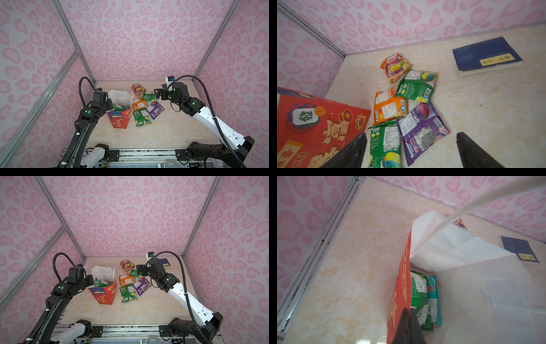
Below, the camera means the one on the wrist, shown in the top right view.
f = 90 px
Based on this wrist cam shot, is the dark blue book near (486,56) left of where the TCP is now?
No.
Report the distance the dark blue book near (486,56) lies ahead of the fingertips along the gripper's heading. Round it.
Estimated 0.29 meters.
